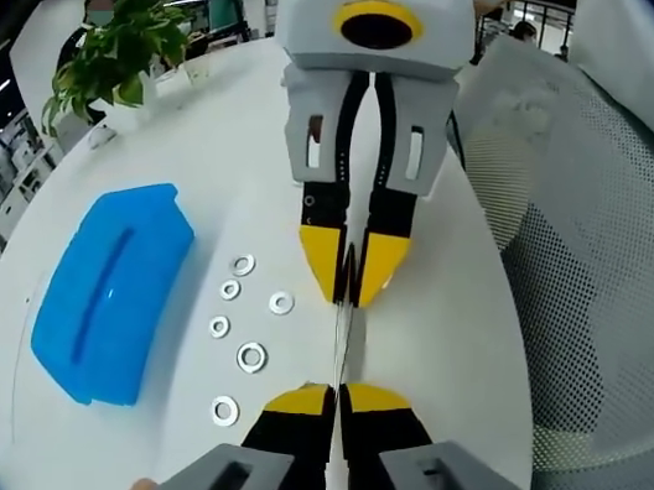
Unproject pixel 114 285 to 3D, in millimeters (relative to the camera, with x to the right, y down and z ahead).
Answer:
(-195, 32, 178)

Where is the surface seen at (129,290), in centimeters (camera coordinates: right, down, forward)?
(-12.7, 2.6, 13.0)

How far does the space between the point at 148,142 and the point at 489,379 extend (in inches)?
21.80

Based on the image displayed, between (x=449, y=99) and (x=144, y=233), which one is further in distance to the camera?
(x=144, y=233)

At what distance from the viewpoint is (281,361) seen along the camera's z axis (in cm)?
13.8

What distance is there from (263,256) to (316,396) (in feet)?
0.374

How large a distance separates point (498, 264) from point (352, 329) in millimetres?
119

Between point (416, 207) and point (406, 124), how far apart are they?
104mm

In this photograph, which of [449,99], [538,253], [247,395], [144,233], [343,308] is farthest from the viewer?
[144,233]

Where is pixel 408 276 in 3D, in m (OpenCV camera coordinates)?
(0.053, 0.020, 0.164)

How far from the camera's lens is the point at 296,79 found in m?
0.107

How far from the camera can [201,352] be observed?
14.3 centimetres

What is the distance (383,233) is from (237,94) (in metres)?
0.467

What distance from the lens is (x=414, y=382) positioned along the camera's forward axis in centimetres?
12.3

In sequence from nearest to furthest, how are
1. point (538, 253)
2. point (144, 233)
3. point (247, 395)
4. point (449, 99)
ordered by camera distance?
point (449, 99)
point (247, 395)
point (538, 253)
point (144, 233)

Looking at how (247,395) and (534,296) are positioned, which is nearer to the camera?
(247,395)

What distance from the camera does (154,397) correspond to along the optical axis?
12.3 cm

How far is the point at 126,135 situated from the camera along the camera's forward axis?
0.432 metres

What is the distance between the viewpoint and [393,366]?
0.130 m

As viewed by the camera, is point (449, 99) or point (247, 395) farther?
point (247, 395)

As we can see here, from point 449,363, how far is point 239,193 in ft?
0.713

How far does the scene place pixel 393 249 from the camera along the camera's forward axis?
12.5 cm

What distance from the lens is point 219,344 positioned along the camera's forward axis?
0.146m
